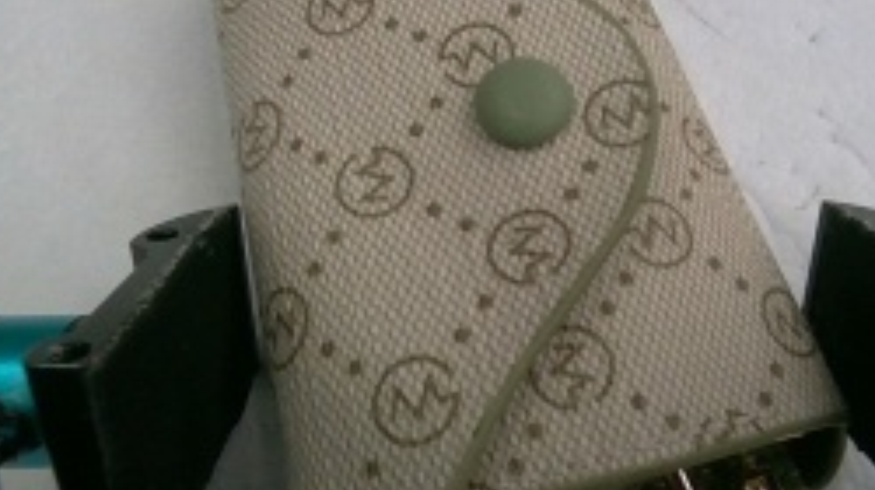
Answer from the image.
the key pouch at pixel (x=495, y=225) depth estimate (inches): 2.9
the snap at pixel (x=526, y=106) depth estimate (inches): 2.9
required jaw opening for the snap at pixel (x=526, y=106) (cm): 1.0
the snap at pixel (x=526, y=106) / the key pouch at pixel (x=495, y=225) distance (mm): 12
